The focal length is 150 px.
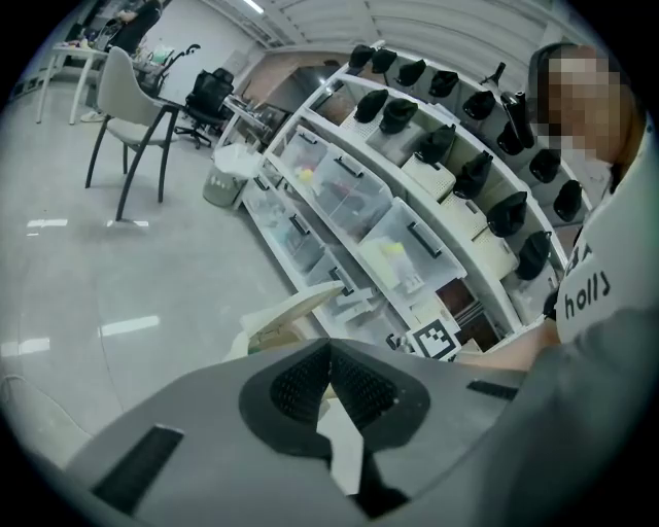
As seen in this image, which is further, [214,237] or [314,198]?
[214,237]

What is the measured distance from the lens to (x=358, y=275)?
0.87 metres

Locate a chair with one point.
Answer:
(129, 114)

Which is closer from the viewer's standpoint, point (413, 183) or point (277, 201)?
point (413, 183)

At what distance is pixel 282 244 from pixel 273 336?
2.557ft

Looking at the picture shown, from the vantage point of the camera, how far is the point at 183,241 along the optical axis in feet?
2.37

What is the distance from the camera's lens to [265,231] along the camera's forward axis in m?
1.11

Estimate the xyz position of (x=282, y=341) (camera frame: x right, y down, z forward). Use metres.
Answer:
(-0.134, 0.239, 0.438)

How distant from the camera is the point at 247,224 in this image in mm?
1289

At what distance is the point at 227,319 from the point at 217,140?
3.24 metres

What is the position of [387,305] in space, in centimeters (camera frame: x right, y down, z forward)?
(33.1, 23.1, 80.2)

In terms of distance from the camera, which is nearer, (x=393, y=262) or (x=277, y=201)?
(x=393, y=262)

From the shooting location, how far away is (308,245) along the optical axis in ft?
3.10

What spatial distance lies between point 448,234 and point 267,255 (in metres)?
1.20

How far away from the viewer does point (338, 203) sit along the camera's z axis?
737 mm

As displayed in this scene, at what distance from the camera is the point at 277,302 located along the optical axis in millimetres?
962

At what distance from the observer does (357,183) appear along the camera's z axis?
662 mm

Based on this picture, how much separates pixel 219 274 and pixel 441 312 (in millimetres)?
1169
